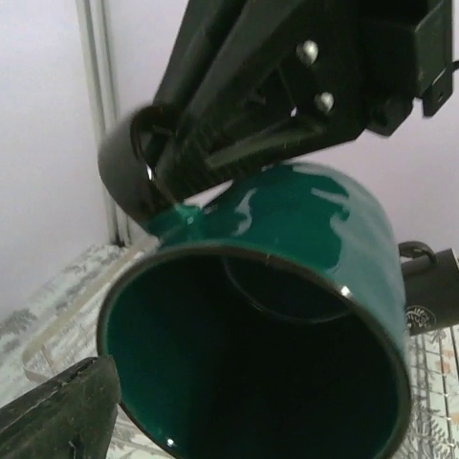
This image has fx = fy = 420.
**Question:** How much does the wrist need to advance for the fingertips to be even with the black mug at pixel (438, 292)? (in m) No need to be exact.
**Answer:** 0.30 metres

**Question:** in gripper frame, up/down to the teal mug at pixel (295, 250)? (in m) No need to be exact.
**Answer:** Up 0.03 metres

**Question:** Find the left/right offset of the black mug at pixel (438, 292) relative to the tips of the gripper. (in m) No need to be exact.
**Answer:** Right 0.16 metres

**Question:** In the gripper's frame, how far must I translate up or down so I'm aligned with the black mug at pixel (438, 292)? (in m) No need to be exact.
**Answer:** Down 0.17 metres

